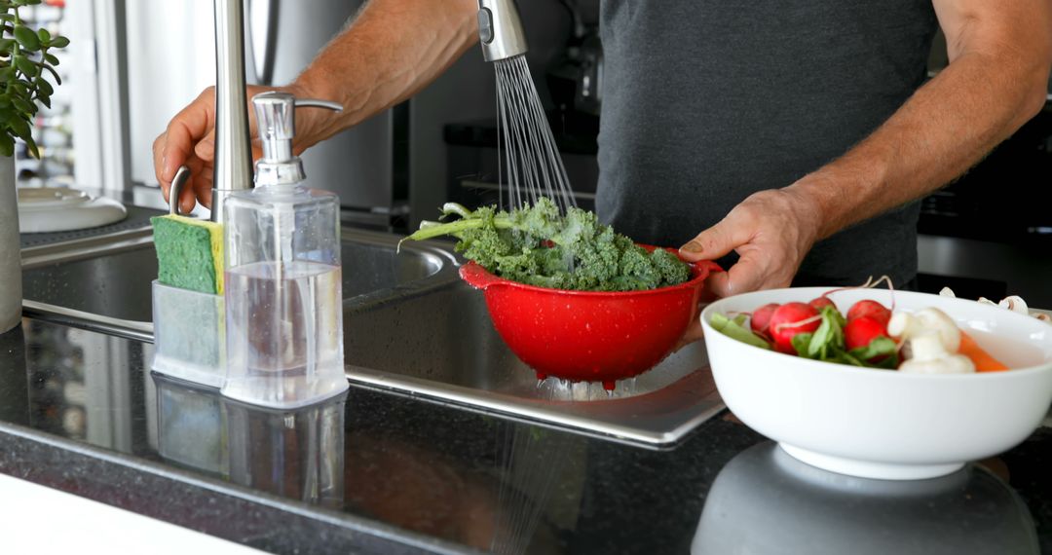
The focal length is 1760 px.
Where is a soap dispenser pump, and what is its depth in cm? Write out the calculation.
Position in the image: (284, 275)
Edge pixels: (278, 92), (284, 407)
Size in the image = √((284 − 278)² + (407 − 92)²) = 315 px
Real size ≈ 20.0 cm
Depth = focal length × real size ÷ size in the image = 1760 × 20.0 ÷ 315 = 111.7 cm
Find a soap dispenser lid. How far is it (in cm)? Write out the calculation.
Position in the image: (281, 135)
Edge pixels: (274, 184), (286, 92)
Size in the image = √((286 − 274)² + (184 − 92)²) = 93 px
Real size ≈ 5.7 cm
Depth = focal length × real size ÷ size in the image = 1760 × 5.7 ÷ 93 = 107.9 cm
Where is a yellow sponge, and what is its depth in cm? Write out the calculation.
Position in the image: (188, 253)
Edge pixels: (162, 215), (218, 293)
Size in the image = √((218 − 162)² + (293 − 215)²) = 96 px
Real size ≈ 6.3 cm
Depth = focal length × real size ÷ size in the image = 1760 × 6.3 ÷ 96 = 115.5 cm
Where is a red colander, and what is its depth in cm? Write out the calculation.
Position in the image: (588, 324)
Edge pixels: (494, 321), (689, 324)
Size in the image = √((689 − 494)² + (324 − 321)²) = 195 px
Real size ≈ 13.3 cm
Depth = focal length × real size ÷ size in the image = 1760 × 13.3 ÷ 195 = 120.0 cm
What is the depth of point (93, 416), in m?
1.119
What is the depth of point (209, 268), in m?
1.152
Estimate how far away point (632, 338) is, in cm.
119.4
